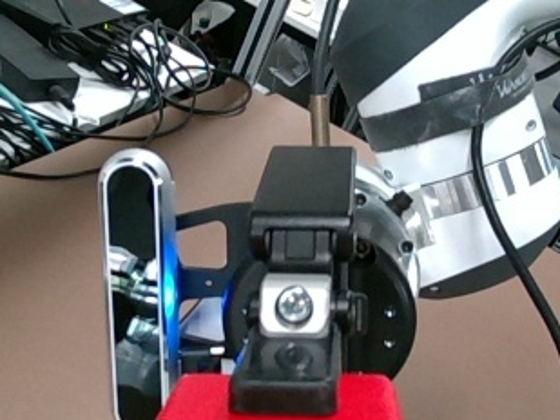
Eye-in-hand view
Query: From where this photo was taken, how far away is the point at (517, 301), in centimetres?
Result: 99.2 centimetres
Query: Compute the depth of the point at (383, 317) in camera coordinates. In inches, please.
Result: 12.1 inches
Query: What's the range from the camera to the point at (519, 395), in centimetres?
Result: 79.1 centimetres
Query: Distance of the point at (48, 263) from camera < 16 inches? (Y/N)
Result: N
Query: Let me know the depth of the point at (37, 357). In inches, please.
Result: 22.6 inches
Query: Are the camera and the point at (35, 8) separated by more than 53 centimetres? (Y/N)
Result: Y
